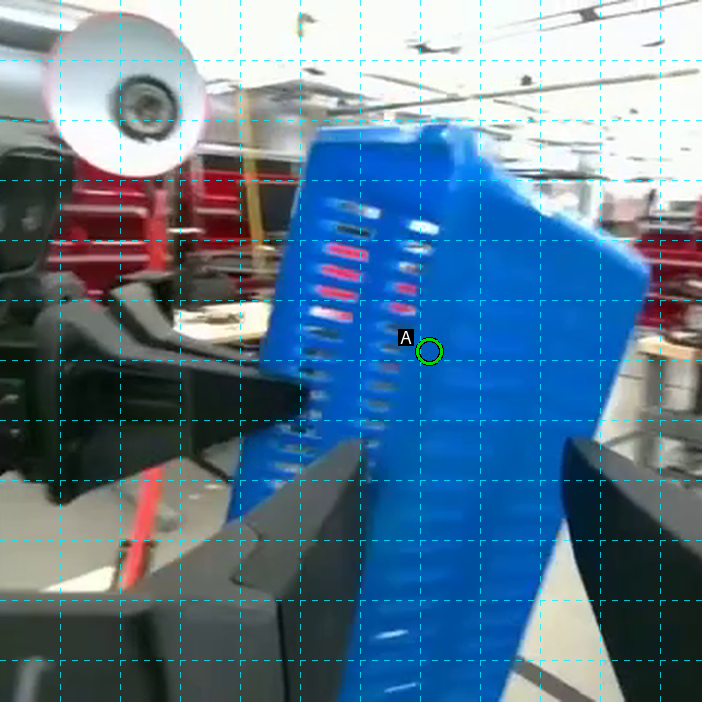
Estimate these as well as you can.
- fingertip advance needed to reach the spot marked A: 14 millimeters
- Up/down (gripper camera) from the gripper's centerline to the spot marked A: Up
